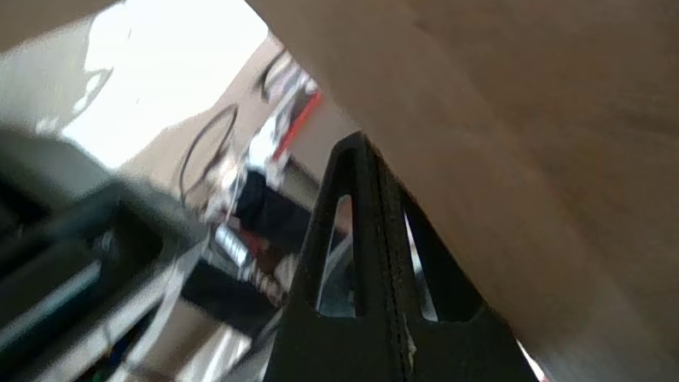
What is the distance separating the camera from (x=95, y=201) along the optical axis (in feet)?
1.24

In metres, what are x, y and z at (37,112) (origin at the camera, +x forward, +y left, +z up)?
(0.564, 0.316, 0.082)

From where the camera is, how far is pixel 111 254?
0.37 metres

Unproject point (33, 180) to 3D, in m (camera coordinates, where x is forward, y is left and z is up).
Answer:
(0.422, 0.239, 0.008)

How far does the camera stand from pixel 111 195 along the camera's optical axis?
1.279 feet

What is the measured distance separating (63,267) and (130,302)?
0.163 ft

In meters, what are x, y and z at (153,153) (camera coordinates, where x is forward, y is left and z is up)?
(0.892, 0.305, 0.062)

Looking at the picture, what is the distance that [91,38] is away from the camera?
555 millimetres

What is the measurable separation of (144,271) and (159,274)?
0.01 m

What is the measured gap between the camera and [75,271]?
1.065 feet

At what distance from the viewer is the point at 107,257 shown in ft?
1.20

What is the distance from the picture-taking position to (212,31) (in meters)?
0.78

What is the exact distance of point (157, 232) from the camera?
384 mm

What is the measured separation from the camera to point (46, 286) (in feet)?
1.02
